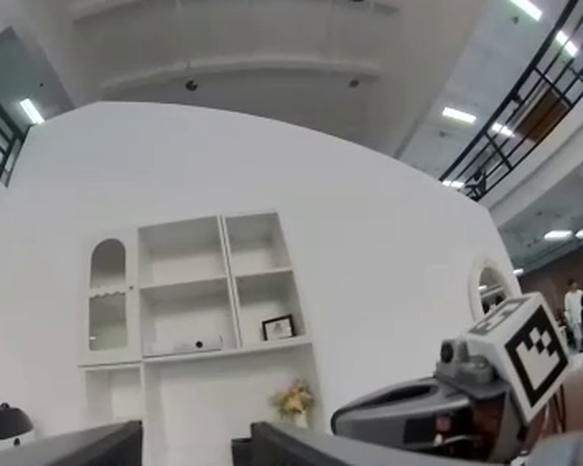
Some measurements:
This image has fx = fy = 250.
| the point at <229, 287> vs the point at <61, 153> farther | point at <61, 153> |
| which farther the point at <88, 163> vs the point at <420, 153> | point at <420, 153> |
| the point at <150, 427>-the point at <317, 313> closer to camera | point at <150, 427> |
